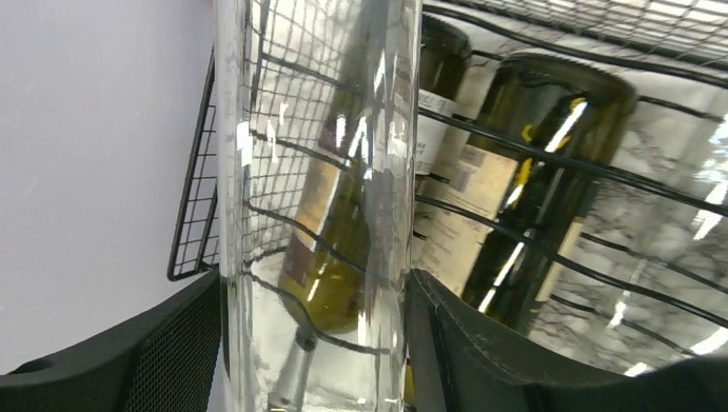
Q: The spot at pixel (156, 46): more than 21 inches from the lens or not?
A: No.
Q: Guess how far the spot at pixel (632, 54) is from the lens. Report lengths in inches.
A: 10.8
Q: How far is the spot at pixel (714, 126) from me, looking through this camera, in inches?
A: 10.3
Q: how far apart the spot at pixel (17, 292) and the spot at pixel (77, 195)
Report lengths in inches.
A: 3.0
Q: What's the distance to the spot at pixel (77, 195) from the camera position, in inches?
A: 12.6
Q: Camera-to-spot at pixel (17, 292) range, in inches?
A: 11.3
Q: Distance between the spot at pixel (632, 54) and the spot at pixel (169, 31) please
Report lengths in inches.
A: 13.6
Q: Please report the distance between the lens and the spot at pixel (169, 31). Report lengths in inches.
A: 15.1
